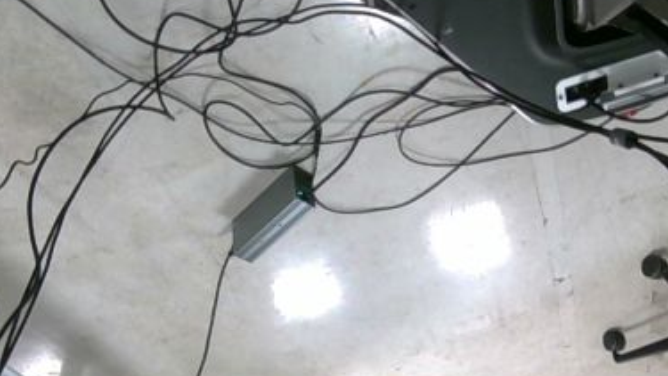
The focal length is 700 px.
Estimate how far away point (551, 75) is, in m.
0.932
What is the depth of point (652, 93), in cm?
97.4
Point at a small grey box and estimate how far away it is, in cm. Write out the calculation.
Pixel: (271, 214)
Edge pixels: (230, 252), (311, 177)
Size in pixels = sqrt((311 - 230)**2 + (252 - 177)**2) = 110 px
Real size ~ 22.9 cm
Depth = focal length * real size / size in pixels = 700 * 22.9 / 110 = 145.7 cm
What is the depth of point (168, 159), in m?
1.334
